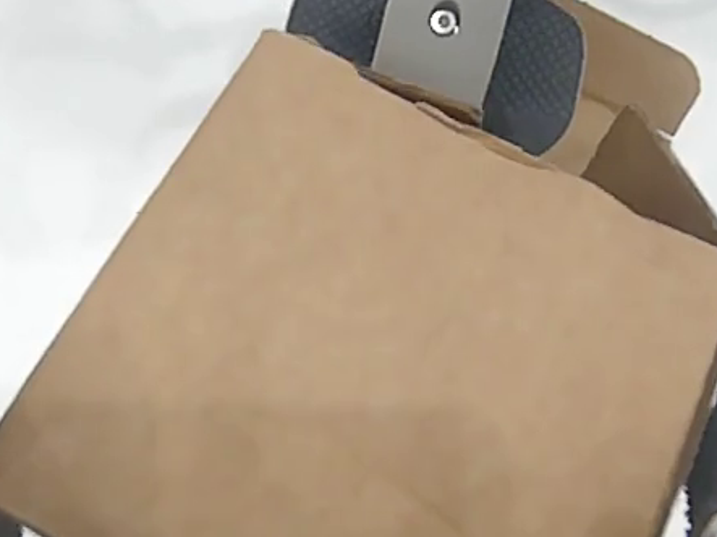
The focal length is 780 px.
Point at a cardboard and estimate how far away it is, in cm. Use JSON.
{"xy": [373, 400], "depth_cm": 9.6}
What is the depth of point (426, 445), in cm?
9.5
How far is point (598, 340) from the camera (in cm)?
10.3
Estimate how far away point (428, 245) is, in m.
0.105
